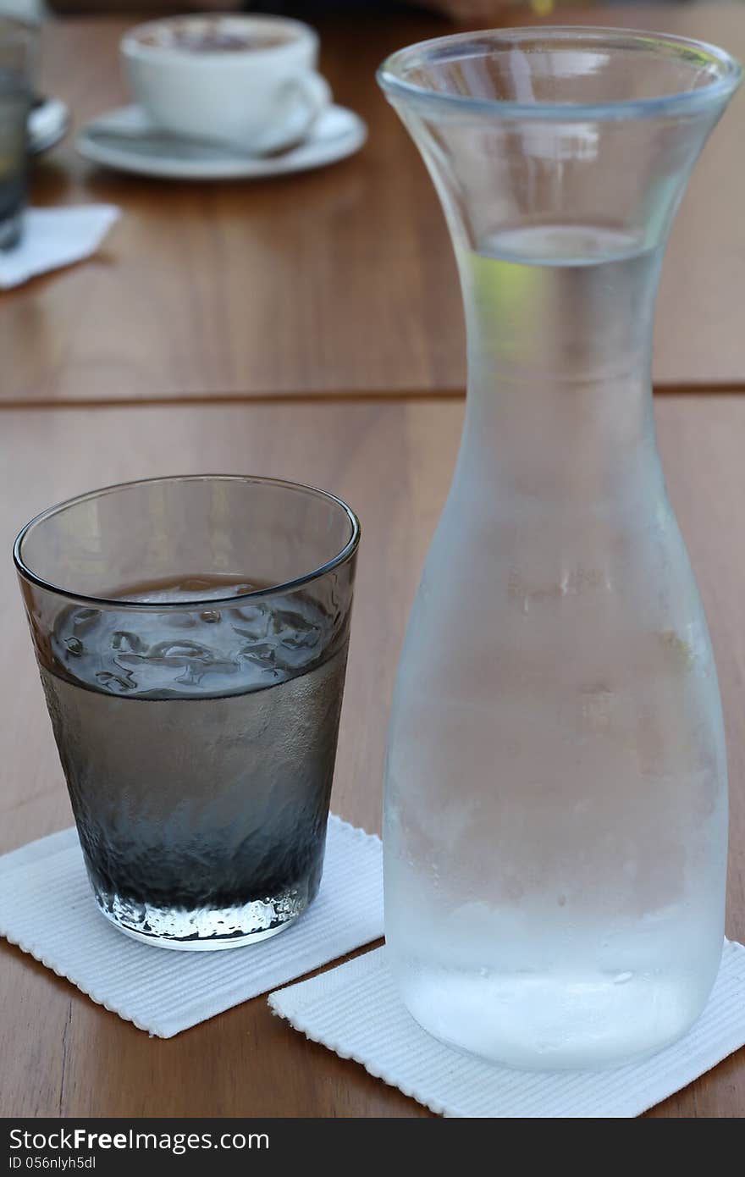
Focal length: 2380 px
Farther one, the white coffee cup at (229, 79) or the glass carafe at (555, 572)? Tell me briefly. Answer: The white coffee cup is more distant.
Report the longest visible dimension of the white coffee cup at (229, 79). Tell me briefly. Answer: close to 11.8 cm
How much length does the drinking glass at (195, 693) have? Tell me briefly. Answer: Around 11.2 cm long.
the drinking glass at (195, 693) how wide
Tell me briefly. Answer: It's about 7.0 cm across.
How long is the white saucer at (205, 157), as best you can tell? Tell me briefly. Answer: It comes to about 16.2 cm.
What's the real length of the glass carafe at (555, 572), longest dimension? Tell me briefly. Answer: It comes to about 22.0 cm.
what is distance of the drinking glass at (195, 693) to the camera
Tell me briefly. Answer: Approximately 55.2 cm.
